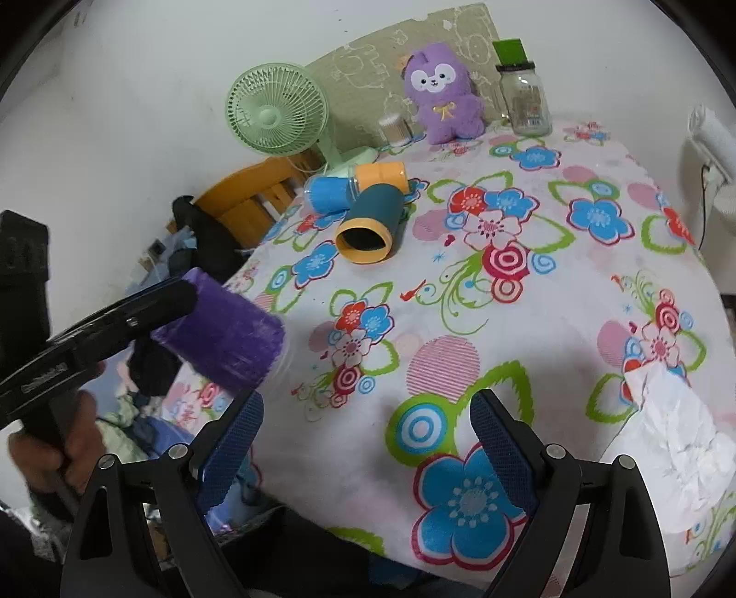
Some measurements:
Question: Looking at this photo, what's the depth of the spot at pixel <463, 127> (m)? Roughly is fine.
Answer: 0.43 m.

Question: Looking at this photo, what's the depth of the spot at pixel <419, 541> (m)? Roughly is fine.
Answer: 0.14 m.

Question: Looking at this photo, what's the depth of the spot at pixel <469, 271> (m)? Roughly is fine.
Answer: 0.26 m.

